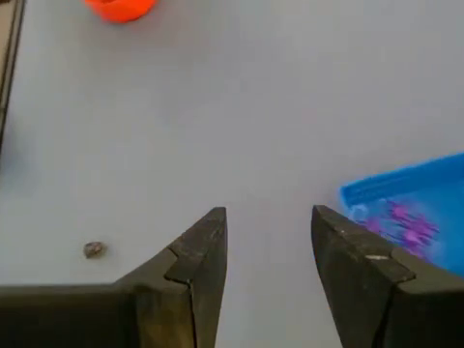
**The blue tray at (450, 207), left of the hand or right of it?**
Right

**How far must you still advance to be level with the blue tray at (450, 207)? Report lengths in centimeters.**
Roughly 18.6 centimeters

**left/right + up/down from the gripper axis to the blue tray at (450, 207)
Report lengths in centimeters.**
20.6 centimeters to the right and 8.7 centimeters down

